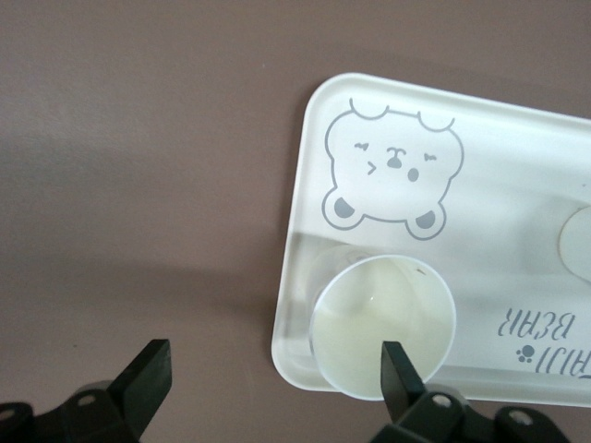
Locate the tray and estimate the distance from the camera (cm).
(499,185), 26 cm
